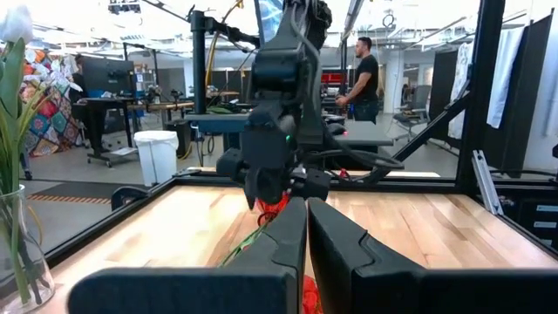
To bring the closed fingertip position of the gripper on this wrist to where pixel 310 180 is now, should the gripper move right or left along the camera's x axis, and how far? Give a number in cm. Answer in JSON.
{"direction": "right", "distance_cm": 3.5}

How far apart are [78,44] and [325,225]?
6.267 metres

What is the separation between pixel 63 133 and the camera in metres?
4.746

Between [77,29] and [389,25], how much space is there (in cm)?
527.7

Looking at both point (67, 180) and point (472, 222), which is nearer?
point (472, 222)

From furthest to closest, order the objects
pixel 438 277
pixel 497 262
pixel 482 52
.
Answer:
pixel 482 52
pixel 497 262
pixel 438 277

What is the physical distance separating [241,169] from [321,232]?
1.271ft

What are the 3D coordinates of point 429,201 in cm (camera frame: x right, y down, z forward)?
(32.3, 9.3, 61.3)

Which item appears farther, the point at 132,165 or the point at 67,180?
the point at 132,165

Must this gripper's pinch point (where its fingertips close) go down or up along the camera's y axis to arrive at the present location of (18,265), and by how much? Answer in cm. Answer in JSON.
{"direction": "down", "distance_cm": 9.8}

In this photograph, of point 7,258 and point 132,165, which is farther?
point 132,165

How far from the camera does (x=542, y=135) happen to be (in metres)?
3.045

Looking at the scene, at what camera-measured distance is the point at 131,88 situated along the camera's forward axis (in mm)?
4140

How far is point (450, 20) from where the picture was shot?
4608 millimetres

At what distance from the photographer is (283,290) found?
35mm

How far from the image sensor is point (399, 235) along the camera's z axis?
1.570 feet

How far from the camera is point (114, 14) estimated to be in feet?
15.341

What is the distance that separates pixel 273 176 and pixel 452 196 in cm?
48.7

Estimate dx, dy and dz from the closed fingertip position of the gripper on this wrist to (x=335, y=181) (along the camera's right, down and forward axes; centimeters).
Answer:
(12.2, 3.6, 58.5)

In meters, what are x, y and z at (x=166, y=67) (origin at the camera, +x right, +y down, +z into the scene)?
(-2.024, -1.620, 4.952)

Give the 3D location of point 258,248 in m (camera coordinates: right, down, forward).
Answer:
(-0.005, 0.021, 0.067)

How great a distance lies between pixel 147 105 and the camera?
4348mm

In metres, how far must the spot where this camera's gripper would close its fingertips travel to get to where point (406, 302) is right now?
0.071

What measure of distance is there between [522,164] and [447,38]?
2611mm

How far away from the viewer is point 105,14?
4669mm

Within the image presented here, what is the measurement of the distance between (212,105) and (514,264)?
3.551 ft

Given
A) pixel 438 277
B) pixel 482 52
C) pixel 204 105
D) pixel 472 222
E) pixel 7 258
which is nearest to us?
pixel 438 277
